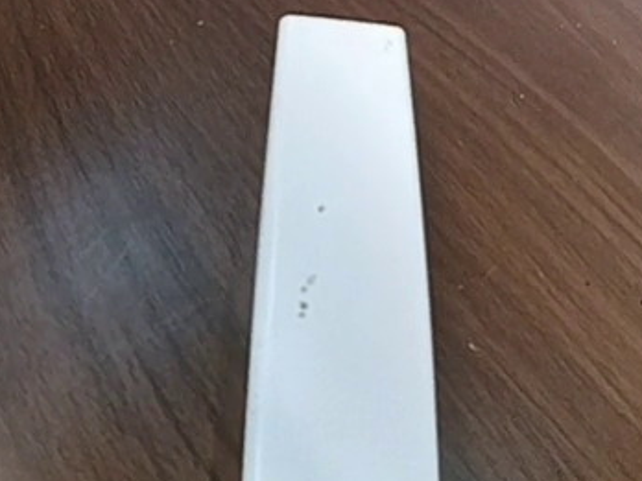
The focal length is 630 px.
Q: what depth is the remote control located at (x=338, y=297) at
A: 0.098 m
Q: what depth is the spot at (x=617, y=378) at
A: 0.127 m
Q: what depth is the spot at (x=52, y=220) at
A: 0.125 m
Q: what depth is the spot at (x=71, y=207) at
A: 0.128 m
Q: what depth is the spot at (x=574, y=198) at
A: 0.152 m
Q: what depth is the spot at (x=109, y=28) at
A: 0.158 m
